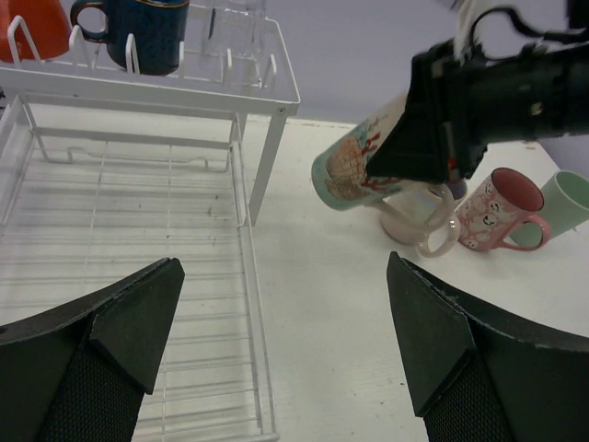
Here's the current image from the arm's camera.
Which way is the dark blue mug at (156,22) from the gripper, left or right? Left, judging by the image.
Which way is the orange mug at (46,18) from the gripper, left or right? Left, judging by the image.
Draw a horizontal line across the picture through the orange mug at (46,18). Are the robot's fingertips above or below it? The robot's fingertips appear below the orange mug at (46,18) in the picture.
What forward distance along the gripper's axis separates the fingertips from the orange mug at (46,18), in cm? The orange mug at (46,18) is 22.5 centimeters ahead.
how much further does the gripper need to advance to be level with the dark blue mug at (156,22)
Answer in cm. The dark blue mug at (156,22) is 22.6 centimeters ahead.
